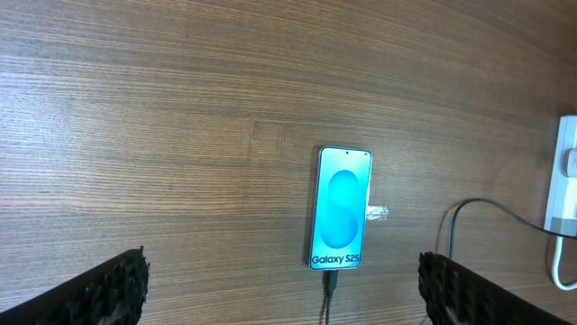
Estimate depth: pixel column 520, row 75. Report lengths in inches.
Approximately 17.9 inches
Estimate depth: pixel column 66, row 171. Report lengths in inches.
Approximately 10.1 inches
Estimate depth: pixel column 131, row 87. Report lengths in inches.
Approximately 10.7 inches
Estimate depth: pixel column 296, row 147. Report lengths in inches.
Approximately 13.0 inches
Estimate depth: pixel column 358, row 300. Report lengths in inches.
Approximately 14.8 inches
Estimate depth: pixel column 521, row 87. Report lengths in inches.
Approximately 18.0 inches
